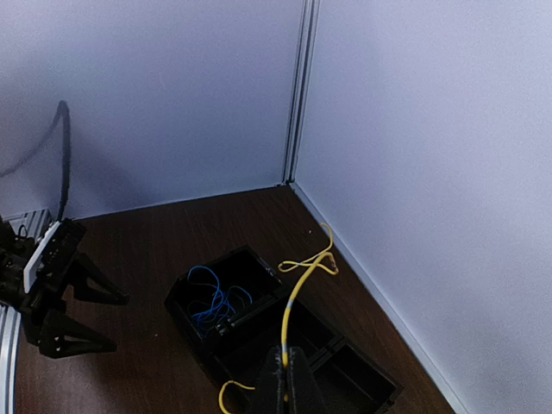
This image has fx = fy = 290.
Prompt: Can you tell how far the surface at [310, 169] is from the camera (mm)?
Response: 791 millimeters

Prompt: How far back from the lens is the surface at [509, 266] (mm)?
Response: 307 millimeters

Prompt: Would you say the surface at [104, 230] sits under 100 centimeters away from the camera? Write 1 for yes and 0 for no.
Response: 1

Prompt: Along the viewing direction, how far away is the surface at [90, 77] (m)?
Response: 0.509 meters

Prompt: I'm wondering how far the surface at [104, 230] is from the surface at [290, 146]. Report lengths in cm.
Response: 55.0 centimeters

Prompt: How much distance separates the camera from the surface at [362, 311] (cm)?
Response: 52.6 centimeters

